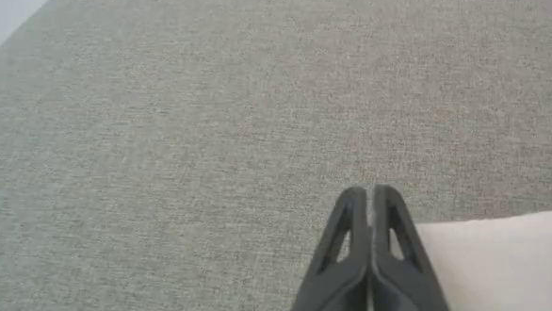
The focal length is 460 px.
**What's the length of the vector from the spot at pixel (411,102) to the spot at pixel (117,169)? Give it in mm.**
The distance is about 158 mm.

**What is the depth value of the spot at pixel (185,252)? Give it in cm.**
I'd say 22.2 cm.

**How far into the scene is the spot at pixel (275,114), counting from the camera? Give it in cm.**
The spot at pixel (275,114) sits about 26.2 cm away.

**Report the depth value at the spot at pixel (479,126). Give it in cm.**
It's roughly 22.2 cm from the lens.

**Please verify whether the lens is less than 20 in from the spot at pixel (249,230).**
Yes.

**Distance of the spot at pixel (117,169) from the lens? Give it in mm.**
267 mm, roughly.

